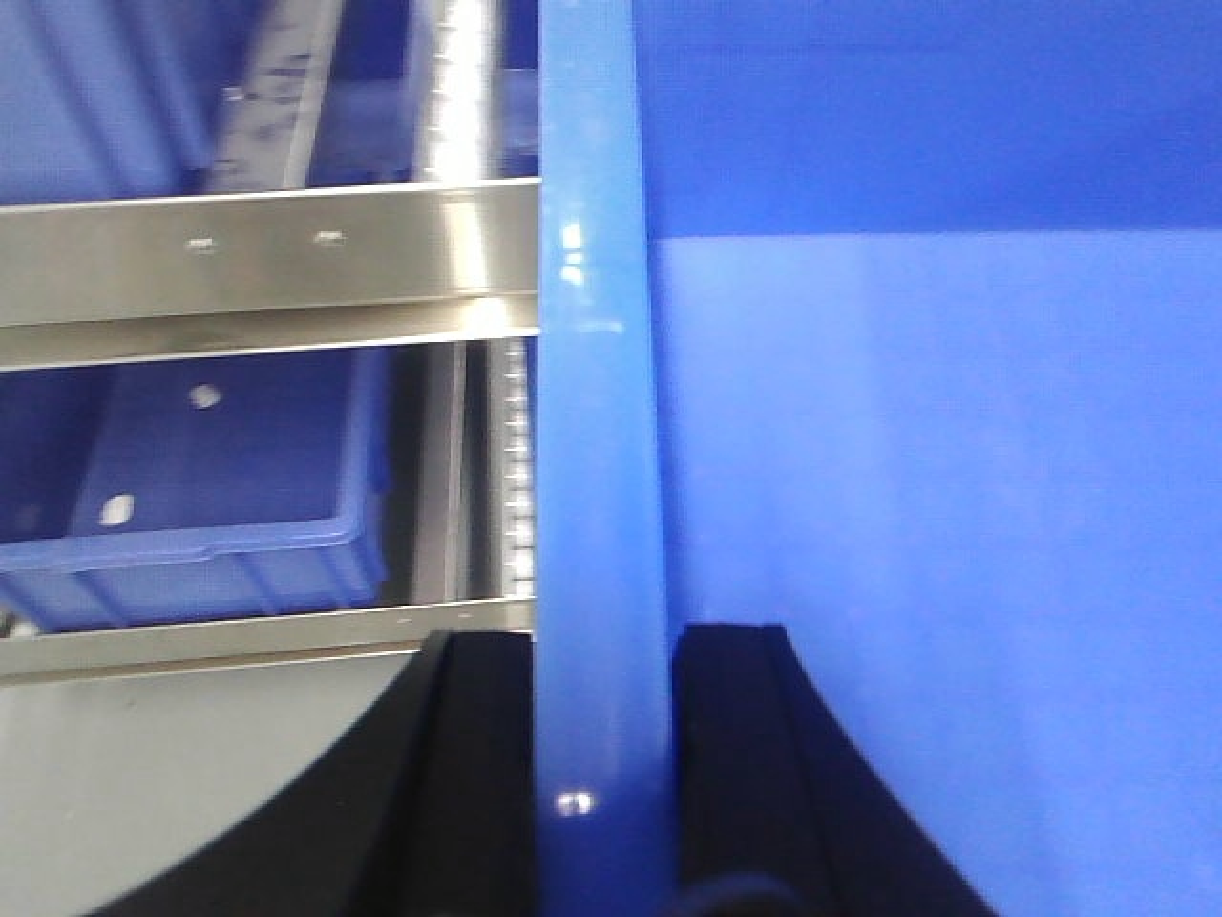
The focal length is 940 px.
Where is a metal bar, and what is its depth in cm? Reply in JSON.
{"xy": [264, 151], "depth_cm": 43.6}
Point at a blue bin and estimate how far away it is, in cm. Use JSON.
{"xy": [193, 488], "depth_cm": 91.8}
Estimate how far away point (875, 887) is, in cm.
6.9
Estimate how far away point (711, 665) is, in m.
0.10
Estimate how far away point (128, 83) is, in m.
0.38
